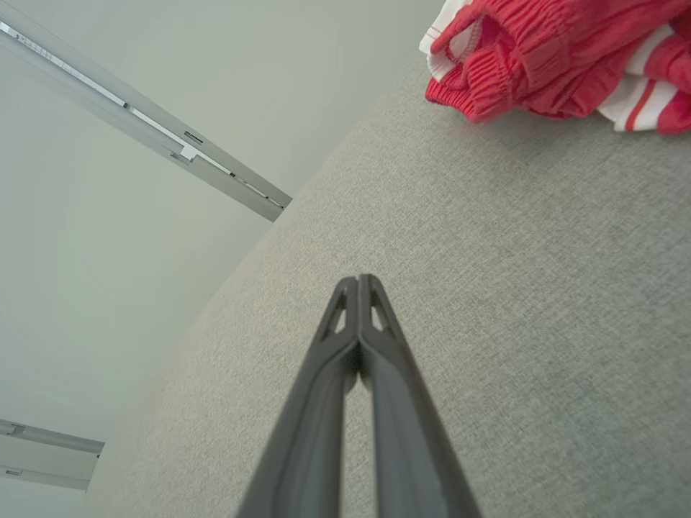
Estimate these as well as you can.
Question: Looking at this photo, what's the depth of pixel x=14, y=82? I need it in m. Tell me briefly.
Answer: The distance between the lens and pixel x=14, y=82 is 0.548 meters.

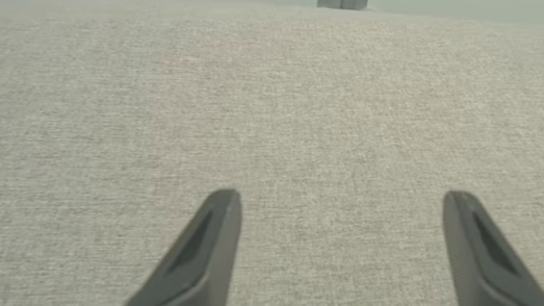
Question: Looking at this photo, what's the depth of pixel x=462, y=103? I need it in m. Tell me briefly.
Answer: The distance between the lens and pixel x=462, y=103 is 0.282 meters.

